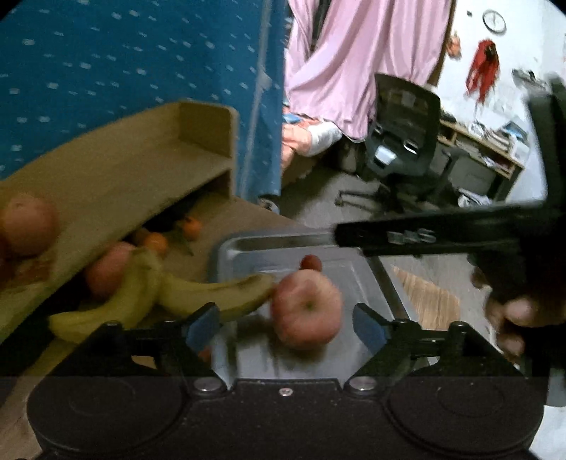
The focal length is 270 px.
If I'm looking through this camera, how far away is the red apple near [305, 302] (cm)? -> 20.0 cm.
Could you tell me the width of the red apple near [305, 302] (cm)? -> 5.7 cm.
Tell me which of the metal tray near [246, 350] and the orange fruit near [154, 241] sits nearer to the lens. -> The metal tray.
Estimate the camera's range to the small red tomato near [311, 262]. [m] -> 0.271 m.
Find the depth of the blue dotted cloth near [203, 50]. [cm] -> 29.8 cm.
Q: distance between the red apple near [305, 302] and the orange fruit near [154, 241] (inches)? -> 7.3 in.
